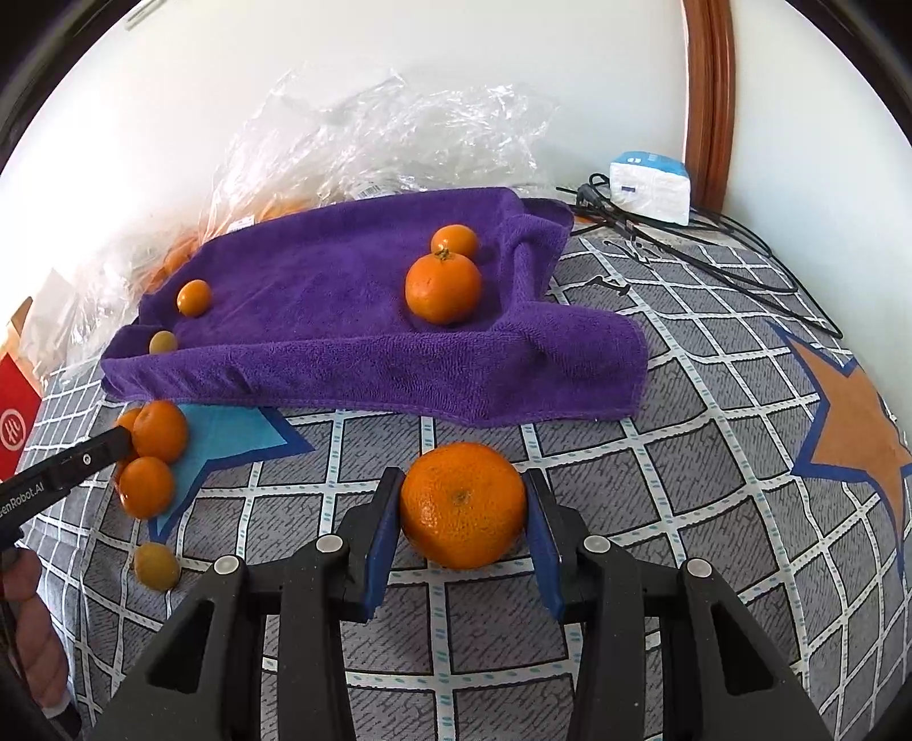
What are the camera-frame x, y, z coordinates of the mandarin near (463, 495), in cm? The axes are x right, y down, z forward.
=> (0.0, 3.0, 9.6)
